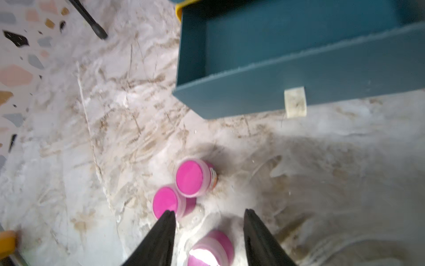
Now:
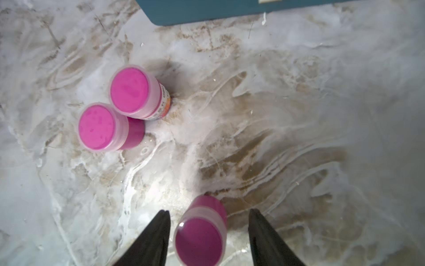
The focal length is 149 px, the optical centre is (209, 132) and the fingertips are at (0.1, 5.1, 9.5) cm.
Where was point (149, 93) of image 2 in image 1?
[203, 180]
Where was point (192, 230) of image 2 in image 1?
out of view
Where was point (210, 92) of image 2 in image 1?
[250, 172]
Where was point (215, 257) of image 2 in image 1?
out of view
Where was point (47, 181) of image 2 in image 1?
[122, 235]
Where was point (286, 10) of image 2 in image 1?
[314, 105]
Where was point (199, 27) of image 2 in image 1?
[239, 119]
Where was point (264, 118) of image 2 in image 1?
[303, 200]
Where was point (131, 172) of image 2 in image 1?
[184, 237]
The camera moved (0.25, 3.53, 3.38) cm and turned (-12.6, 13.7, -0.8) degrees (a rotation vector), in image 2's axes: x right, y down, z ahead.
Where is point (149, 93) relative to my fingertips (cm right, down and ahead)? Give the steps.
Match in image 1: (203, 180)
Lens distortion: small, but non-square pixels can throw off triangulation
Depth by eye ≈ 10.1 cm
Right of the camera ≈ -4.1 cm
Down from the camera ≈ -2.4 cm
From the fingertips = (right, down, depth) − fingertips = (-4.1, -2.4, 10.1) − (0.1, 5.1, 9.5) = (-4.2, -7.5, 0.6) cm
Between the fingers? no
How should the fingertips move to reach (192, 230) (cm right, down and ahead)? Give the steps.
Match in image 1: out of view, so can't triangulate
Depth by eye ≈ 8.5 cm
Right of the camera ≈ -1.0 cm
Down from the camera ≈ 5.2 cm
From the fingertips = (right, down, depth) − fingertips = (-1.0, 5.2, 8.5) − (0.1, 5.1, 9.5) = (-1.1, 0.1, -1.0) cm
Between the fingers? yes
